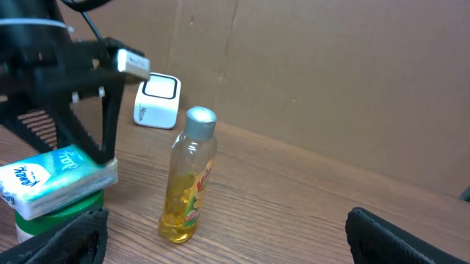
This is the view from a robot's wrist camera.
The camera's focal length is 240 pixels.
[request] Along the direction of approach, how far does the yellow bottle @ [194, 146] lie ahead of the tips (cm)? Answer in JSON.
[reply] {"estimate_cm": 14.0}
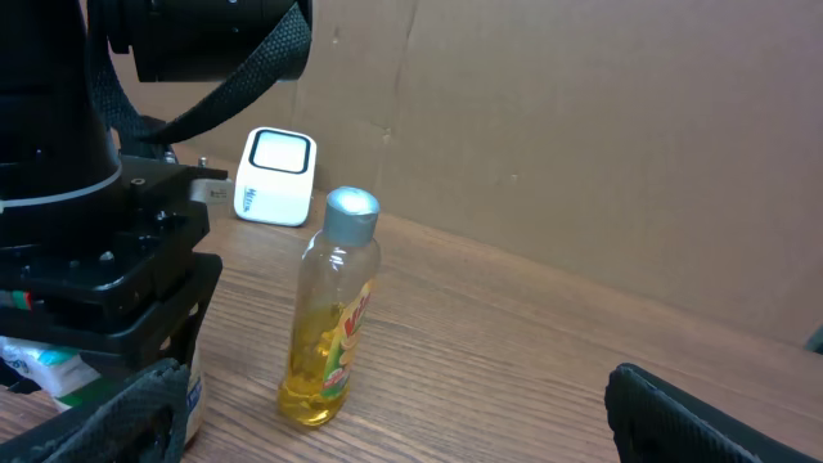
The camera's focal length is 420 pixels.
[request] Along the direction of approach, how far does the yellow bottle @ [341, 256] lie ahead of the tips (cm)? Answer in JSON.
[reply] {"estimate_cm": 14.1}
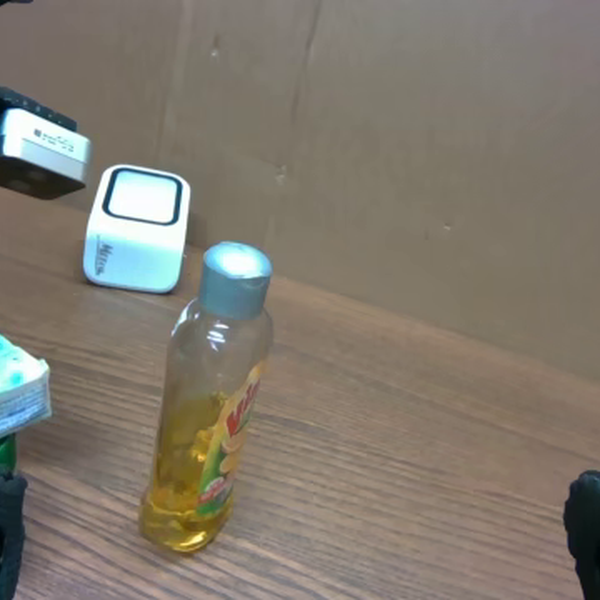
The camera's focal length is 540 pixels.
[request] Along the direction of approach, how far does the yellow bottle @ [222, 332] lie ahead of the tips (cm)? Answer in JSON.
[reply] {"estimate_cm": 14.0}
